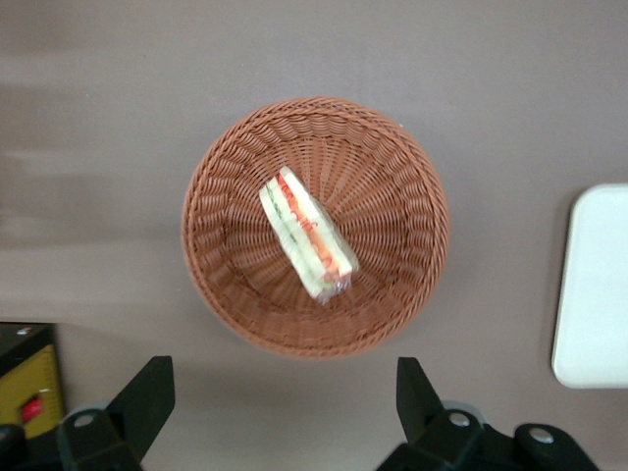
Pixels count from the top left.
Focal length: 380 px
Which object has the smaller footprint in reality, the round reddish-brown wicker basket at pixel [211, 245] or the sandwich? The sandwich.
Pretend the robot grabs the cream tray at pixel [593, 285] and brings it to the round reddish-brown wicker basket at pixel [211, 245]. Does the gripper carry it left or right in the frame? Left.
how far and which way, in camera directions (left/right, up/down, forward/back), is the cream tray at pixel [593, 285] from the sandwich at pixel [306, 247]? Right by 360 millimetres, then down by 49 millimetres, then forward by 114 millimetres.
